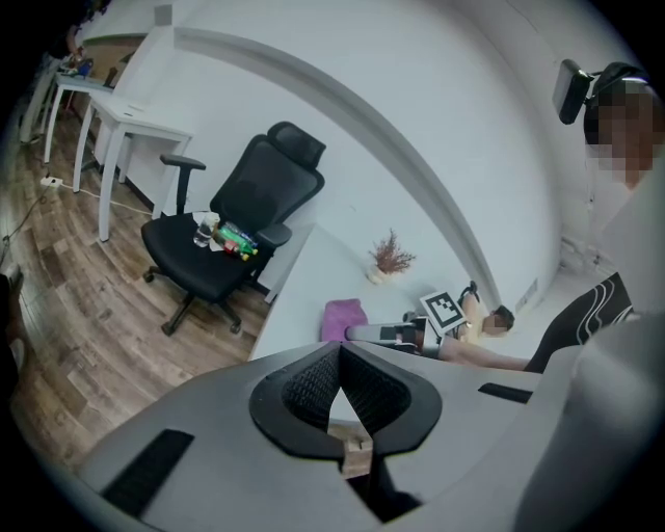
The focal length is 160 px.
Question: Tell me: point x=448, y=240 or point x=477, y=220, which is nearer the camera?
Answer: Point x=477, y=220.

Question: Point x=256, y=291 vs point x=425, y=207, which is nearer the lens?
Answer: I'd say point x=425, y=207.

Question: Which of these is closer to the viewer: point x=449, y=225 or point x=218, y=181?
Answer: That's point x=218, y=181.

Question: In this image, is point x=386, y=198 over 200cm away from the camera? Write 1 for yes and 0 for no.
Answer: 0

